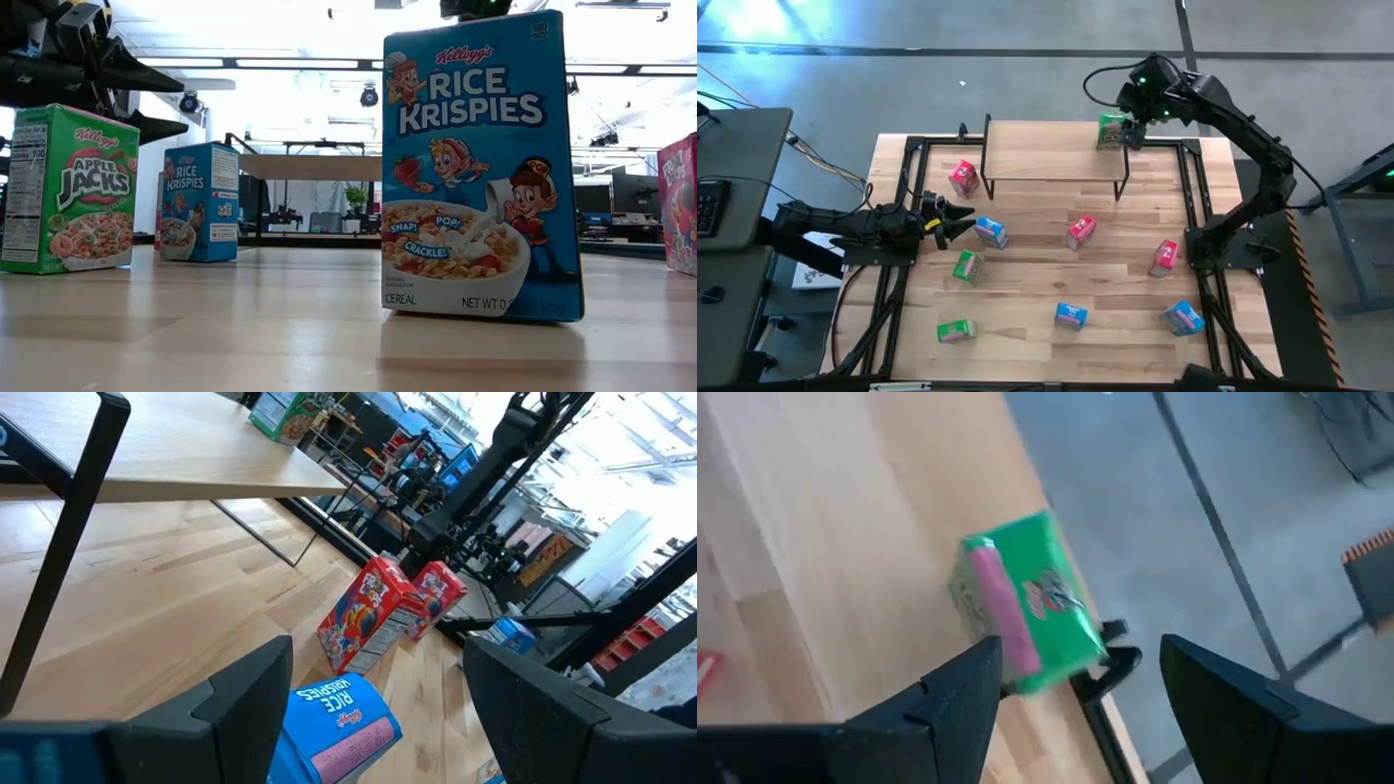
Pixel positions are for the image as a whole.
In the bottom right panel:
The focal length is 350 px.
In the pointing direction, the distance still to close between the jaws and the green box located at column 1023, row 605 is 0.037 m.
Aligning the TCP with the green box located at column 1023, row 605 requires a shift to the left.
